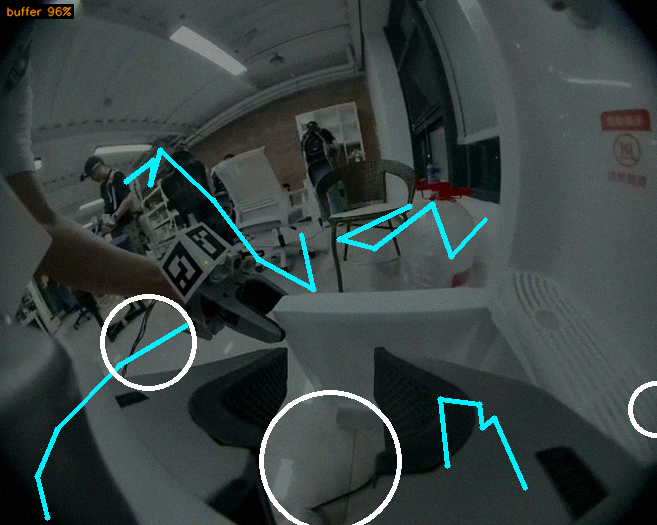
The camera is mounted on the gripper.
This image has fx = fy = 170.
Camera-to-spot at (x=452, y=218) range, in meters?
0.420 meters
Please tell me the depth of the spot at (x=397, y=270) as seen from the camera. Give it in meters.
1.069 meters
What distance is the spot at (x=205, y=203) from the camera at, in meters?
1.159 meters
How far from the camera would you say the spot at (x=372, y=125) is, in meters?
2.438 meters
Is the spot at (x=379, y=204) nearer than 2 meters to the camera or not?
yes
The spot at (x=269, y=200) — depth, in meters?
1.142 meters
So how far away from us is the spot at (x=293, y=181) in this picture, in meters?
3.141 meters
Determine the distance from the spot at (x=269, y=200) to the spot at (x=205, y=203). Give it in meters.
0.567 meters
